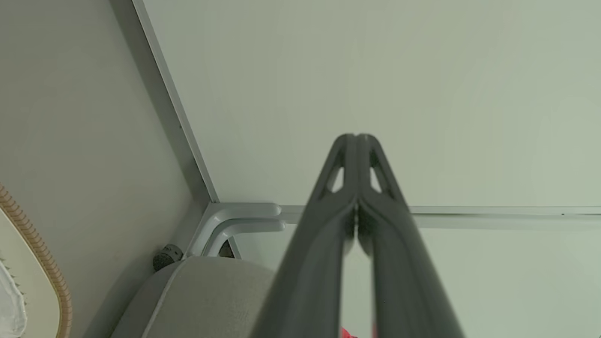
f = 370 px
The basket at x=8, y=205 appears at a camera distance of 38cm.
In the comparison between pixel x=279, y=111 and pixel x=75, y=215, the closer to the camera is pixel x=75, y=215.
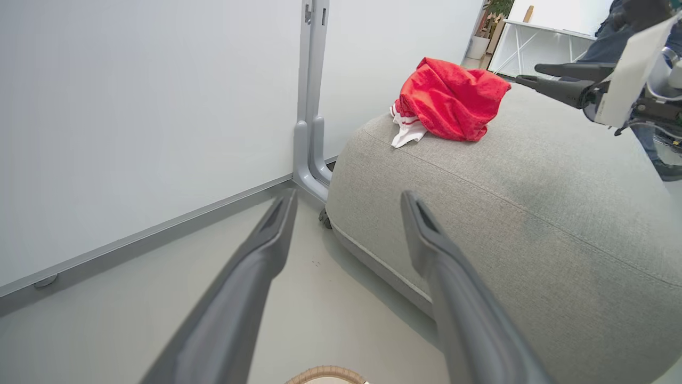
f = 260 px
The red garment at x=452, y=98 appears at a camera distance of 42cm.
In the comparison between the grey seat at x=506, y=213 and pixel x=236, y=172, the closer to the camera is the grey seat at x=506, y=213.
